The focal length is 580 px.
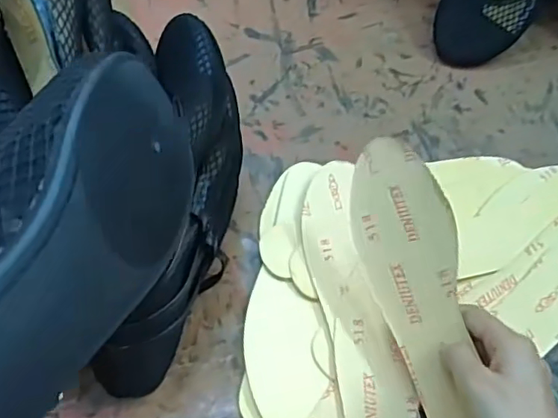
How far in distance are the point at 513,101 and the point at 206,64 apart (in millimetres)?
355

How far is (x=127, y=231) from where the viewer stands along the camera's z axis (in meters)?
0.221

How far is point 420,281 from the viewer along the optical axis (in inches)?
16.79

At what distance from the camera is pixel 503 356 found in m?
0.370

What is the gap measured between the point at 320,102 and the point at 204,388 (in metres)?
0.303

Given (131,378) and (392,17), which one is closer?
(131,378)

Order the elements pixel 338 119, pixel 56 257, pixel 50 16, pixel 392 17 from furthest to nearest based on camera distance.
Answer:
pixel 392 17 → pixel 338 119 → pixel 50 16 → pixel 56 257

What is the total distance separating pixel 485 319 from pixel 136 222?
0.268 m

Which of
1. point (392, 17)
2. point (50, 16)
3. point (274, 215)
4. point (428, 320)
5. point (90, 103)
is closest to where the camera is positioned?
point (90, 103)

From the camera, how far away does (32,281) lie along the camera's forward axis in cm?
17.7

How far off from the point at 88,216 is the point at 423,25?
54.9cm

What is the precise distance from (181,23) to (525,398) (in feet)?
1.149

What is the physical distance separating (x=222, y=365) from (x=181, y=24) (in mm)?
272

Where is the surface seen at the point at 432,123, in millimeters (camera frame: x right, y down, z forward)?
(154, -87, 589)

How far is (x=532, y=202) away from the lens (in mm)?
540

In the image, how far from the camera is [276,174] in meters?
0.545

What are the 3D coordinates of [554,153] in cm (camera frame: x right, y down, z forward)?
(27.3, -5.6, 59.1)

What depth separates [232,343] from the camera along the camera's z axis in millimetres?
467

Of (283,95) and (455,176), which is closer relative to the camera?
(455,176)

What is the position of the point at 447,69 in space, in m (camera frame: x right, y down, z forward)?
(0.180, -0.151, 0.628)

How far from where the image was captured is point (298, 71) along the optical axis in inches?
24.27

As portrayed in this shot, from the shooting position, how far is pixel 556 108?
1.991 ft

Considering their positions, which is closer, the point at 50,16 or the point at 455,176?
the point at 50,16
